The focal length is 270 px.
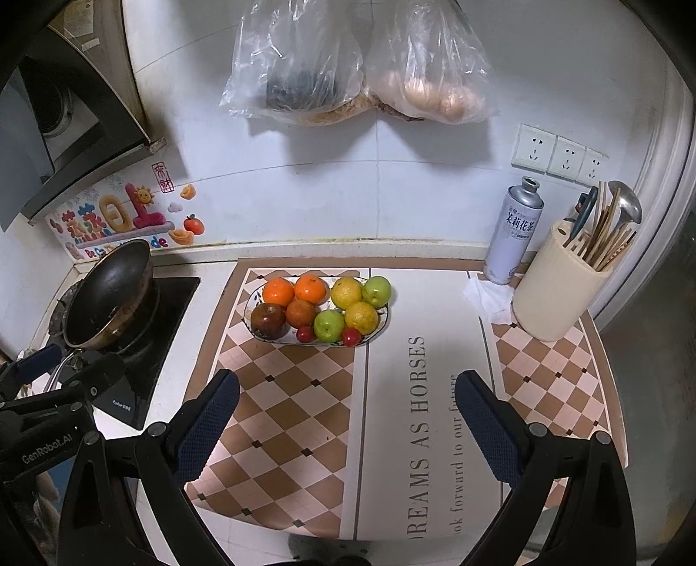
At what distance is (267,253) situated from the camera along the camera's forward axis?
62.8 cm

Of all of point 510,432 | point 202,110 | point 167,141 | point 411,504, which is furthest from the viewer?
point 167,141

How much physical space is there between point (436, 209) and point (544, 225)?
28.2 cm

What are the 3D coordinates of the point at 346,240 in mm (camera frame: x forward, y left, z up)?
(596, 1, 123)

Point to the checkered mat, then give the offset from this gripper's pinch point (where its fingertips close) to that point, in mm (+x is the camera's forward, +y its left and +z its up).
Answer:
[287, 414], offset (274, 97, -157)

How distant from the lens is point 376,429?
38.0 cm

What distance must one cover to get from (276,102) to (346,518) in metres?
0.572

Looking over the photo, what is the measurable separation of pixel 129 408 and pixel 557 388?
86.2 cm

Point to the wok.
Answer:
(109, 292)

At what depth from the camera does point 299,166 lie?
0.463 metres

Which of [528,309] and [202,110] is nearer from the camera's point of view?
[202,110]

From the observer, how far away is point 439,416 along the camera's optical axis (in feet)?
1.256

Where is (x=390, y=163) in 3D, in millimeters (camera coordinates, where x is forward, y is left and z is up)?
(448, -81, 242)

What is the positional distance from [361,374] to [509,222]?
0.398m

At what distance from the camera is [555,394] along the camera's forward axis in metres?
0.369

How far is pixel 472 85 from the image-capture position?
9.48 inches

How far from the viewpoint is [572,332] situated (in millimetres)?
443

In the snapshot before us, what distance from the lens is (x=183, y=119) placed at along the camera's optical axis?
0.365 m

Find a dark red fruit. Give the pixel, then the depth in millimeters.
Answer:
(269, 321), 450 millimeters

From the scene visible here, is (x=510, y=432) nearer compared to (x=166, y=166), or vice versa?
(x=510, y=432)
